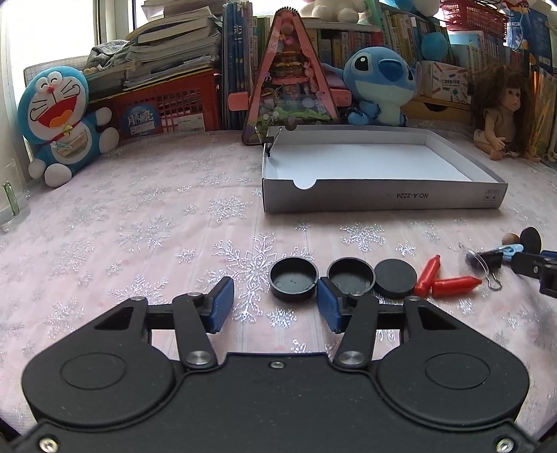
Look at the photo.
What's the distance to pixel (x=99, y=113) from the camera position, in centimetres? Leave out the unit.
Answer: 43
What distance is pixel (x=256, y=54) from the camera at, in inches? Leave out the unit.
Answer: 18
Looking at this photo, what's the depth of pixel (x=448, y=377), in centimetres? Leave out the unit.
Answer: 4
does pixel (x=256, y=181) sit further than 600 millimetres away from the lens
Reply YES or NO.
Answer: NO.
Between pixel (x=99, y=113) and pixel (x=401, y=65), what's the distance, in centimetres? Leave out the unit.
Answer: 62
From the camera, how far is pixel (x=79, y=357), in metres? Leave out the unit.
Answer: 0.05
